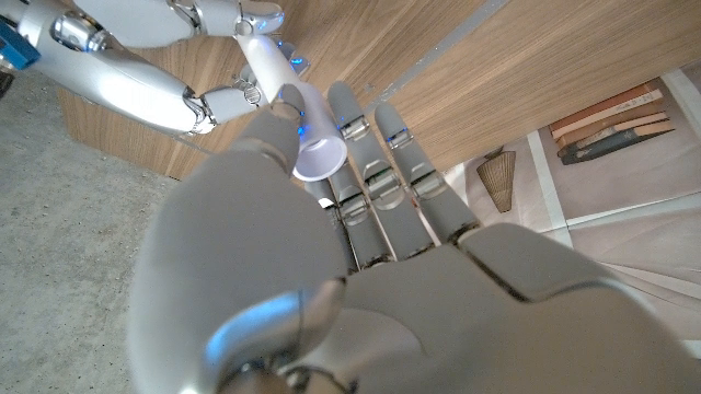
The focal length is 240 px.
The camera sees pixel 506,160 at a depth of 497 millimeters.
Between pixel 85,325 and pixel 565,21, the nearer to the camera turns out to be pixel 565,21.
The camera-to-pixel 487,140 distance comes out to 505 millimeters.
